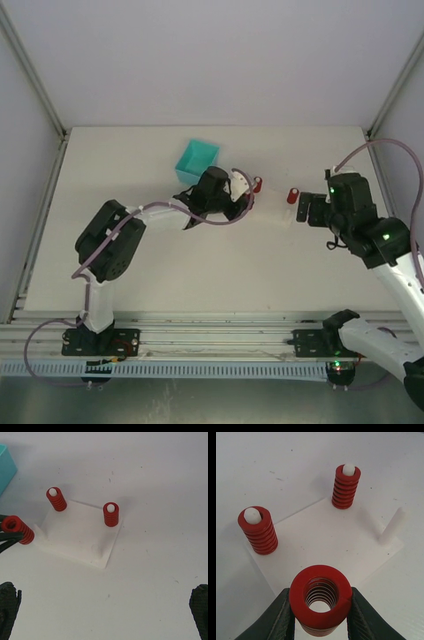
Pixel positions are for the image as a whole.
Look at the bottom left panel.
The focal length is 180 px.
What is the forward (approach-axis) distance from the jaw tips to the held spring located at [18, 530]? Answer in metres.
About 0.173 m along the axis.

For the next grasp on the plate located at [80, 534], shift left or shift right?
Hmm, left.

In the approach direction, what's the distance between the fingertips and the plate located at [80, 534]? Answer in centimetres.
27.8 cm along the approach axis.

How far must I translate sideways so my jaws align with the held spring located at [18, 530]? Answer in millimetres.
About 125 mm left, I think.

